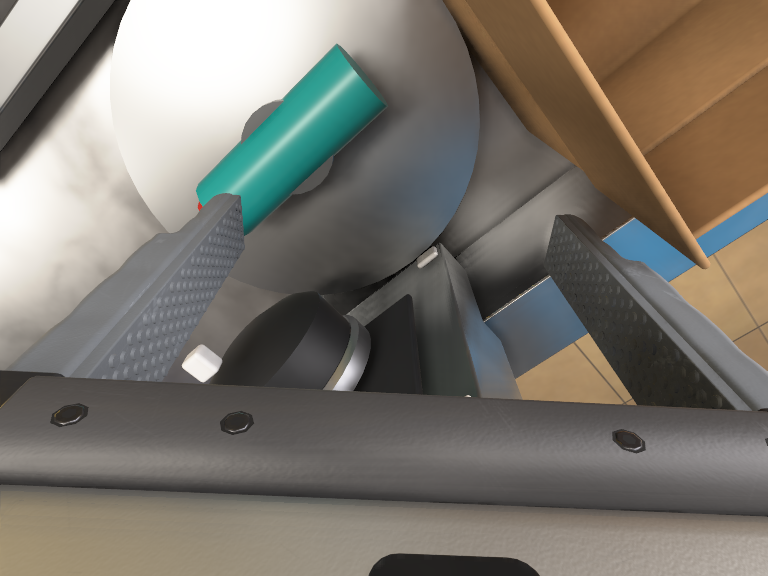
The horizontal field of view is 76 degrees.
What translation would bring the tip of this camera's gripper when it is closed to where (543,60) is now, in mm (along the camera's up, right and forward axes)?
(46, 43, -57)

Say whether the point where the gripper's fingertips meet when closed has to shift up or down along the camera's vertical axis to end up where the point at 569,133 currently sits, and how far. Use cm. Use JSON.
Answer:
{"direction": "up", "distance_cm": 3.7}

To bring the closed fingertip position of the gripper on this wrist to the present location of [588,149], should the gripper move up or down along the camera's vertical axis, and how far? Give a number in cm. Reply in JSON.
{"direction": "up", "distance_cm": 2.8}

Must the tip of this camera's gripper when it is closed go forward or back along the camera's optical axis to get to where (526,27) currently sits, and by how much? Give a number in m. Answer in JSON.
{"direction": "back", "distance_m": 0.066}

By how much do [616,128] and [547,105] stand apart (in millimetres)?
68

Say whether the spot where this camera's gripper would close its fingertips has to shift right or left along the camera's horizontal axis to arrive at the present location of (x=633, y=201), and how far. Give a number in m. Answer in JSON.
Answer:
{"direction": "right", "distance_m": 0.084}

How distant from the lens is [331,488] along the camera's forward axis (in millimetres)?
63

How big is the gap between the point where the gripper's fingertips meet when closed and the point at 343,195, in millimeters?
111

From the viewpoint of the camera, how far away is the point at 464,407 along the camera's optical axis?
0.08 metres

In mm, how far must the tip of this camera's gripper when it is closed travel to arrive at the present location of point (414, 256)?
129

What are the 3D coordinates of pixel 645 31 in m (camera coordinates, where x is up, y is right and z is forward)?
(0.159, 0.162, 0.305)

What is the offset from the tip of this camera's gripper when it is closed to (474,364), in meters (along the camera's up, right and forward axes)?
(-0.058, 0.035, 0.013)

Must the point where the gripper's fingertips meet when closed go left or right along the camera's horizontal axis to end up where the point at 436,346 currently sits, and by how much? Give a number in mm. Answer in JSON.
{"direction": "right", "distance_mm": 21}

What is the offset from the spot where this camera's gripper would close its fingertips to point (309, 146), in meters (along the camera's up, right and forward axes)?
(0.049, -0.044, 0.047)

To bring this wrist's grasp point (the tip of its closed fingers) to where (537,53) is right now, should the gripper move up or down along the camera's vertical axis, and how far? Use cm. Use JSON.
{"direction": "up", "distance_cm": 4.8}

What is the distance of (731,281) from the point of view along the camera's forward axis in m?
1.41

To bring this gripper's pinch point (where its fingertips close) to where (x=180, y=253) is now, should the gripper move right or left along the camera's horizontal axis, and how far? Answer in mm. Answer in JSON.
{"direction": "left", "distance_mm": 67}

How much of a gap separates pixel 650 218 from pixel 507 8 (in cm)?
8.5

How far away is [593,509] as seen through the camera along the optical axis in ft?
0.21

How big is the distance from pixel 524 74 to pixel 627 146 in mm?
73
